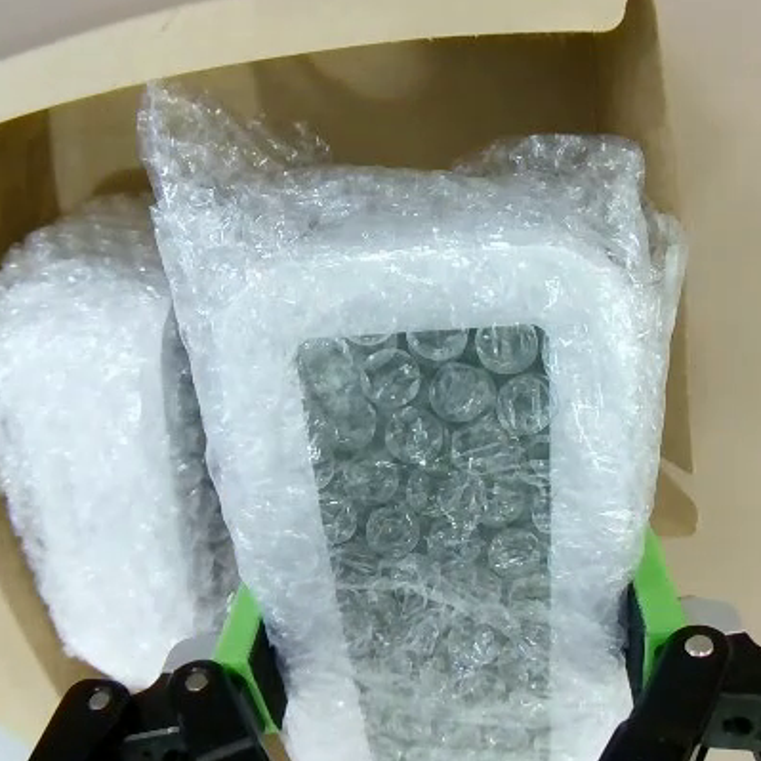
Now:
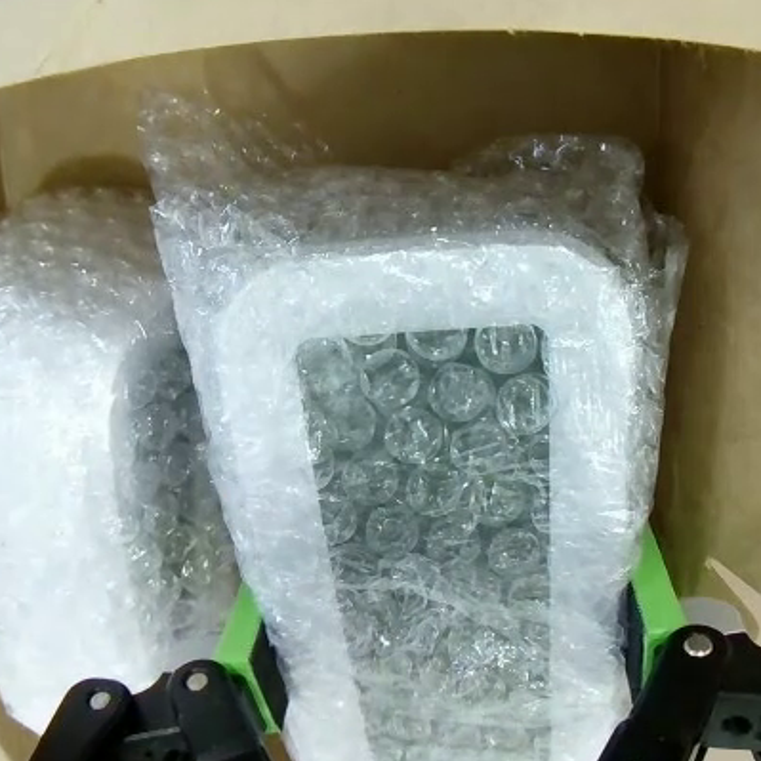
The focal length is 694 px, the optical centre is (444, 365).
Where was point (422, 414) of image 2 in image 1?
moved
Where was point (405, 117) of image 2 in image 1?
[388, 120]
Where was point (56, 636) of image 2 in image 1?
[110, 553]
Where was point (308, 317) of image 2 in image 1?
moved
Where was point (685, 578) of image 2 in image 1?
hidden
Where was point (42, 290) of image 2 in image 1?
[107, 258]
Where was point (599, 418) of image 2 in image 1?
moved
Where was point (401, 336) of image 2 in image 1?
moved
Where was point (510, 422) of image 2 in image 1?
moved
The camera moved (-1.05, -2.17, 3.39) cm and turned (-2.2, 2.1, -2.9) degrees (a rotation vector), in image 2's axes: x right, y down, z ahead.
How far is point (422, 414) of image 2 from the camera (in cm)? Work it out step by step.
In image 1: it moved, so can't triangulate
Depth ≈ 10.6 cm
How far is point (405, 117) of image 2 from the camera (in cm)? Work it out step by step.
In image 1: (388, 120)
Lens distortion: too large to triangulate
Depth ≈ 16.0 cm
